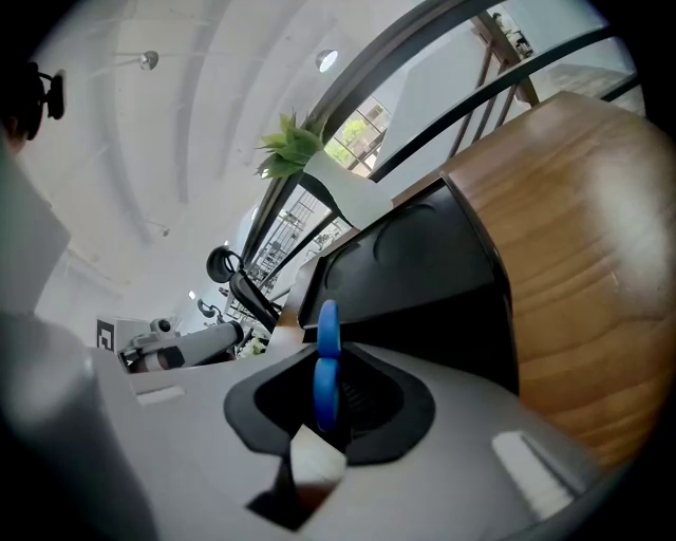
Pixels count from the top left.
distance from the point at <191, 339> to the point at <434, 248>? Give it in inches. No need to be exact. 9
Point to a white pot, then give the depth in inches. <318, 174>, 11 in
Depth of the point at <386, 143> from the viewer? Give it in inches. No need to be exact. 54
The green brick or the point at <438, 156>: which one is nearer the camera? Not in this picture.
